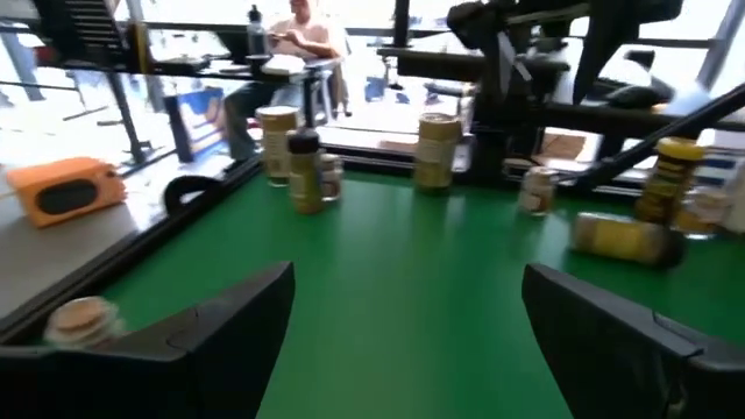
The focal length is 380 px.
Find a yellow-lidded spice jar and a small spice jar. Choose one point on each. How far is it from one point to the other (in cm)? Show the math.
Yellow-lidded spice jar: at (440, 129), depth ≈ 50.1 cm
Small spice jar: at (539, 180), depth ≈ 49.2 cm
Gap across the image ≈ 14.5 cm
Depth gap = 50.1 − 49.2 = 0.9 cm
Straight-line distance = √(gap across the image² + depth gap²) = √(14.5² + 0.9²) = 14.5 cm
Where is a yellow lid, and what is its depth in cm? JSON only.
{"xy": [681, 149], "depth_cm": 44.6}
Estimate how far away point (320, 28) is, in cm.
233.7
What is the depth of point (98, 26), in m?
1.771
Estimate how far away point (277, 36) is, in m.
2.036
